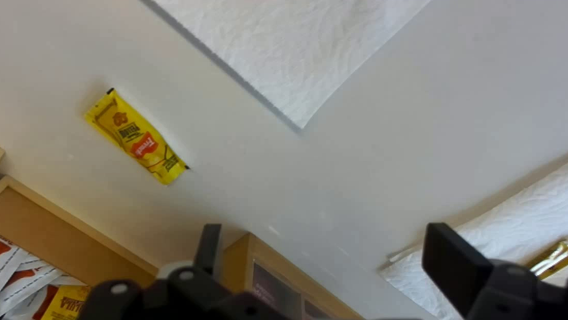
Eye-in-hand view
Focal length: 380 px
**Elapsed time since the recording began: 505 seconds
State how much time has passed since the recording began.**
505 seconds

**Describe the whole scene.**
A white tabletop holds a lone yellow condiment packet, with a sheet of white paper towel at the top and more white paper or cloth at the right with a gold-coloured object on it. A wooden box with compartments, some holding packets, sits at the lower left. Black gripper fingers reach in from the bottom edge.

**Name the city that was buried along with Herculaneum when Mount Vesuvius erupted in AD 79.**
Pompeii

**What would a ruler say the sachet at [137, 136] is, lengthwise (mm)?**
Approx. 78 millimetres.

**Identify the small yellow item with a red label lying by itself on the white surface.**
It is a single-serve condiment packet that looks like mustard.

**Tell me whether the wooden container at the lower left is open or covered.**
Open at the top

